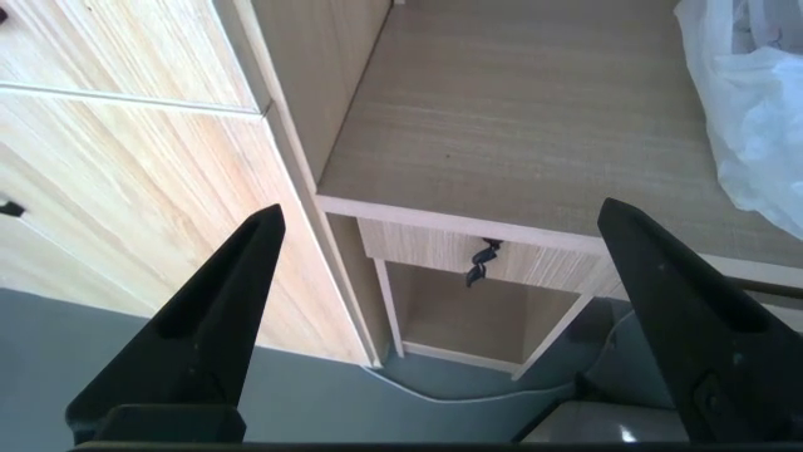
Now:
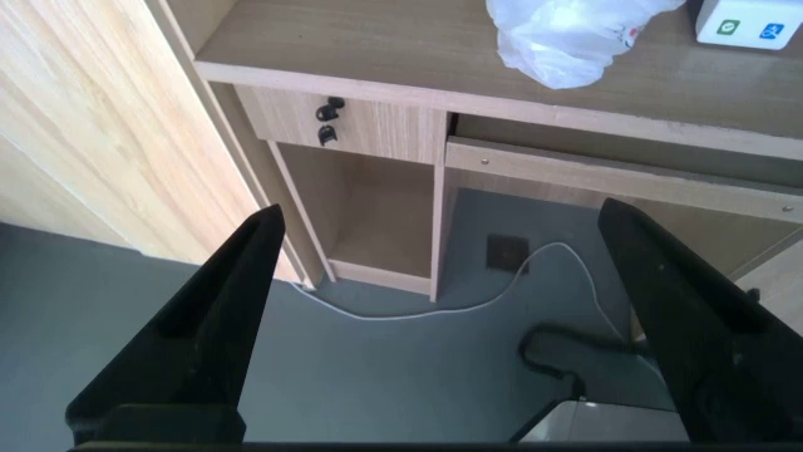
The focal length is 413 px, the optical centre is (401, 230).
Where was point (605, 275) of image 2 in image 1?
hidden
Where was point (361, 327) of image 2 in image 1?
[437, 412]
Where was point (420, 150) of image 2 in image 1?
[584, 283]
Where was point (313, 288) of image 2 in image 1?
[380, 366]
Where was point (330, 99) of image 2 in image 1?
[488, 240]
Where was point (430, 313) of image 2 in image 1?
[513, 394]
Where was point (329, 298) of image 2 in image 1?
[395, 375]
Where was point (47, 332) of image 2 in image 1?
hidden
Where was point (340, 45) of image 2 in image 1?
[504, 172]
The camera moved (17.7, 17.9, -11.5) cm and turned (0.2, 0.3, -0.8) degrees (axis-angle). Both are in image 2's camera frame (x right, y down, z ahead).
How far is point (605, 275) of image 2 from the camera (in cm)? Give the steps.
Same point in image 1: hidden, so can't triangulate
Estimated depth ≈ 112.8 cm
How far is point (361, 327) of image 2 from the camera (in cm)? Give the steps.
Same point in image 1: (437, 412)
Lens distortion: small
Without the rotation = (437, 412) rotated by (-0.2, -0.3, 0.8) degrees = (432, 414)
Shift in y = 414 - 327 = 87 px
Pixels from centre = 414 - 230 = 184 px
Depth = (focal length * move down - pixels from centre * move ahead) / shift = (413 * 17.9 - 184 * (-11.5)) / 87 = (7392.7 - (-2116)) / 87 = 9508.7 / 87 = 109.3 cm
